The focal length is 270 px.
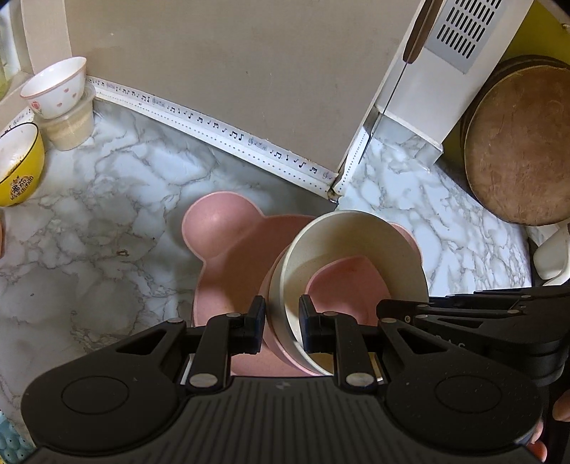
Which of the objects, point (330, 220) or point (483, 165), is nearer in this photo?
point (330, 220)

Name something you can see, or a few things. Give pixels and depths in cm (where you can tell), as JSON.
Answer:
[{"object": "cream bowl", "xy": [342, 242], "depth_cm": 18.4}, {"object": "yellow bowl", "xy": [18, 164]}, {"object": "pink bear-shaped plate", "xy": [221, 235], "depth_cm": 24.3}, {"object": "small pink dish", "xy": [350, 285], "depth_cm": 18.8}, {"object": "round wooden board", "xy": [516, 142]}]

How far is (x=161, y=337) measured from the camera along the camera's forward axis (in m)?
0.08

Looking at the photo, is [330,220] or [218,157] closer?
[330,220]

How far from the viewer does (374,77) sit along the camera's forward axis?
172 mm

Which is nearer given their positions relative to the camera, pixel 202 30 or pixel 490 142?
pixel 202 30

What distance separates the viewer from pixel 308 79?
198 mm

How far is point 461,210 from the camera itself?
1.364ft

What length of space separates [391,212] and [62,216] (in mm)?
455

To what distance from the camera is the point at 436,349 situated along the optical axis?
0.229ft

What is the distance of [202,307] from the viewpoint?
0.21 metres

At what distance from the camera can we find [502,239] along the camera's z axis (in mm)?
415

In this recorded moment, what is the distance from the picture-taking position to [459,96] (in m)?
0.32

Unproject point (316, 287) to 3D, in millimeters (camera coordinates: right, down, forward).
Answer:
(23, 35, 181)

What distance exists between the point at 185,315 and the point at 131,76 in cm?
31.5

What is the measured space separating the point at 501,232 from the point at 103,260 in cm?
68.7

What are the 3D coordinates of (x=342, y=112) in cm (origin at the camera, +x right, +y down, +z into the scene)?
(5.2, -10.9, 21.1)

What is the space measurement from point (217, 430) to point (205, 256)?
195mm
